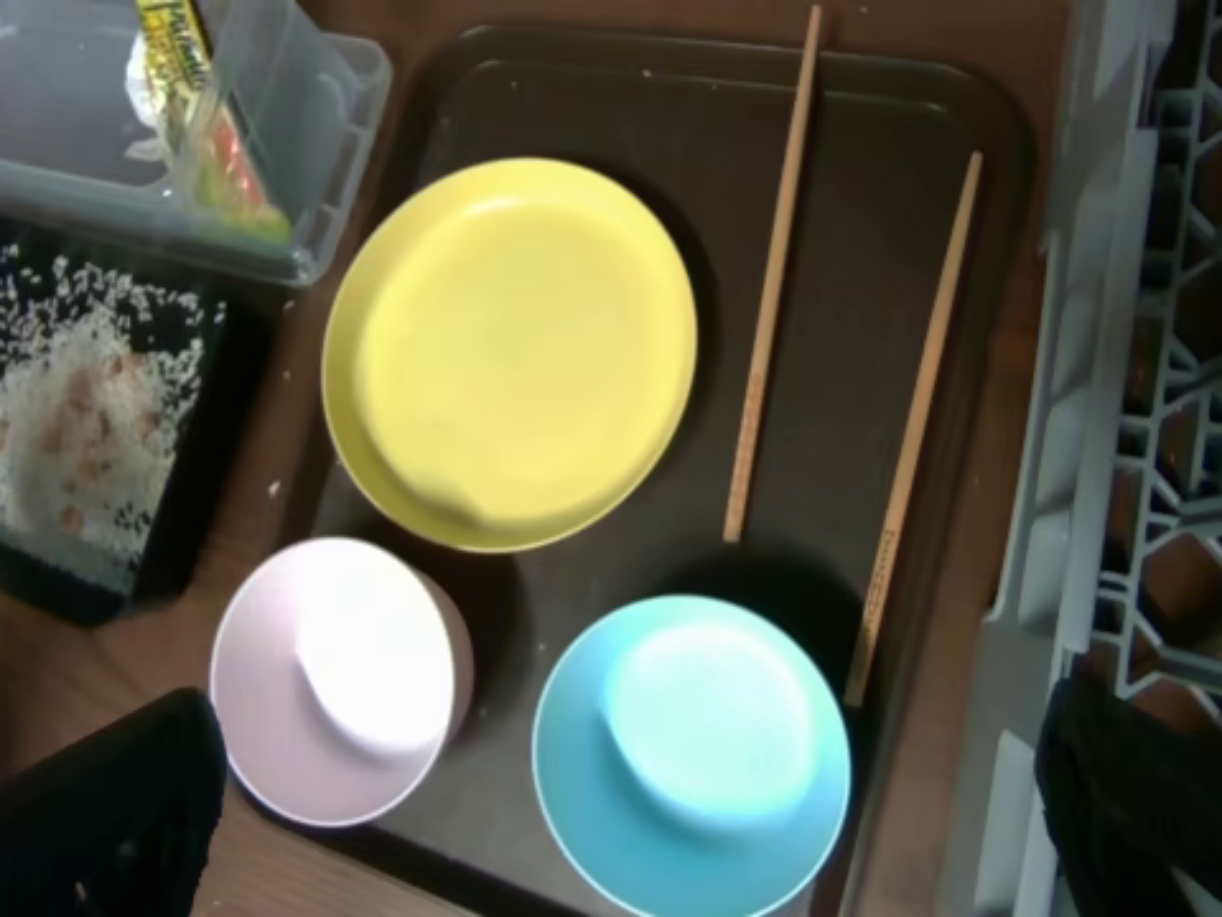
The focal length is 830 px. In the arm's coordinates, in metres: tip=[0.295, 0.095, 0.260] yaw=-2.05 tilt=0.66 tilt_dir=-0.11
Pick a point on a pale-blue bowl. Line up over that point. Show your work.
Pale-blue bowl: at (675, 867)
Where the gripper would land: (775, 651)
Gap right in the image ≈ -0.043 m
Gap up in the image ≈ -0.085 m
Image right, in the arm's axes = (cos(yaw), sin(yaw)) = (cos(-2.05), sin(-2.05)) = (-0.461, -0.887)
Image up, in the arm's axes = (-sin(yaw), cos(yaw)) = (0.887, -0.461)
Move = gap right · image right + gap up · image up = -0.043 · (-0.461, -0.887) + (-0.085) · (0.887, -0.461) = (-0.056, 0.077) m
New position = tip + move = (0.295, 0.095) + (-0.056, 0.077) = (0.239, 0.172) m
Distance to move = √((-0.056)² + 0.077²) = 0.095 m
Lined up to begin with (within 0.02 m)? 0.095 ≥ 0.02, so no
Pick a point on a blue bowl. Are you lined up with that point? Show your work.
Blue bowl: at (691, 767)
Where the gripper would land: (775, 651)
Gap right in the image ≈ -0.039 m
Gap up in the image ≈ -0.051 m
Image right, in the arm's axes = (cos(yaw), sin(yaw)) = (cos(-2.05), sin(-2.05)) = (-0.461, -0.887)
Image up, in the arm's axes = (-sin(yaw), cos(yaw)) = (0.887, -0.461)
Move = gap right · image right + gap up · image up = -0.039 · (-0.461, -0.887) + (-0.051) · (0.887, -0.461) = (-0.027, 0.058) m
New position = tip + move = (0.295, 0.095) + (-0.027, 0.058) = (0.268, 0.153) m
Distance to move = √((-0.027)² + 0.058²) = 0.064 m
Lined up (within 0.02 m)? 0.064 ≥ 0.02, so no
